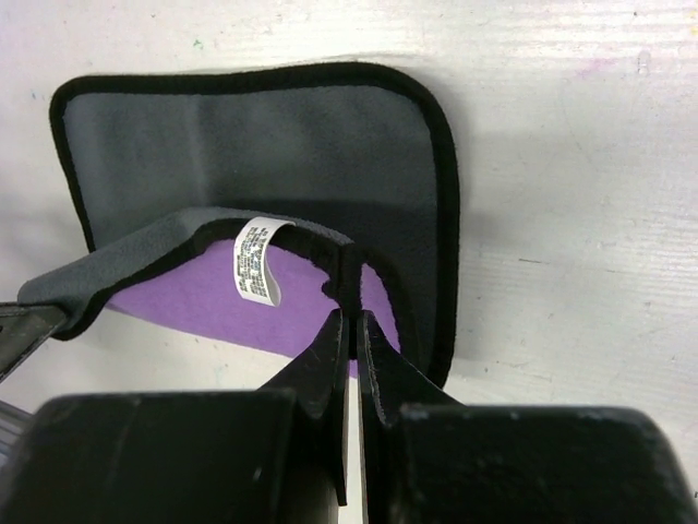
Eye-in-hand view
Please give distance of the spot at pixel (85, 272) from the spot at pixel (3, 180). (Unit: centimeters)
approx 19 cm

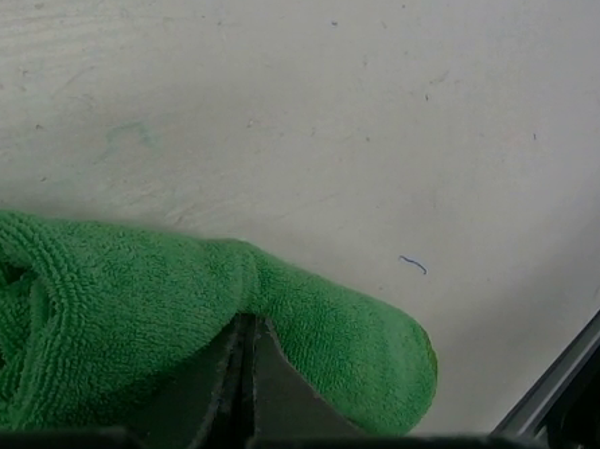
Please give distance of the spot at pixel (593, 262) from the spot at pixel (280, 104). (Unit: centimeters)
approx 33 cm

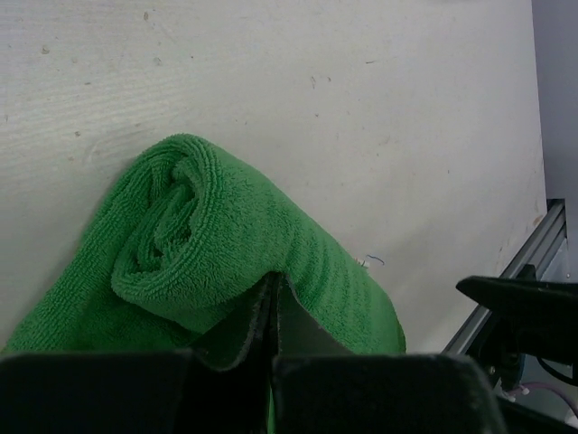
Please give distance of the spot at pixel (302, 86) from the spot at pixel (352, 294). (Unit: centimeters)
approx 13 cm

